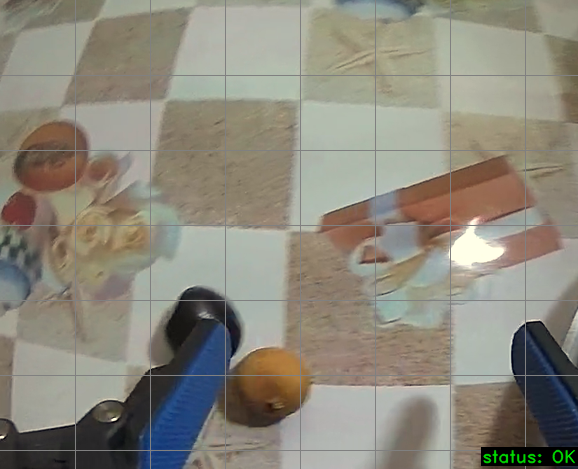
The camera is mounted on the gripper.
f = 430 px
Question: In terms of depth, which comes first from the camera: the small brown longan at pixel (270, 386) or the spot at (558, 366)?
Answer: Closer: the spot at (558, 366)

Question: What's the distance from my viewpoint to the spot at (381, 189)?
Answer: The depth is 17.8 centimetres.

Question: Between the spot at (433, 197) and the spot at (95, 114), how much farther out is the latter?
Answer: 2.8 centimetres behind.

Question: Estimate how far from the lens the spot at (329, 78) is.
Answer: Somewhere near 19.5 centimetres.

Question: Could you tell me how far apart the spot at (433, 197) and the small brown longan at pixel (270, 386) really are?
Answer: That's roughly 10.2 centimetres.

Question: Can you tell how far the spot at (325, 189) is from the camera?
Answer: Maybe 18.1 centimetres.

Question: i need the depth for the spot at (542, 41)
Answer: I'd say 19.3 centimetres.

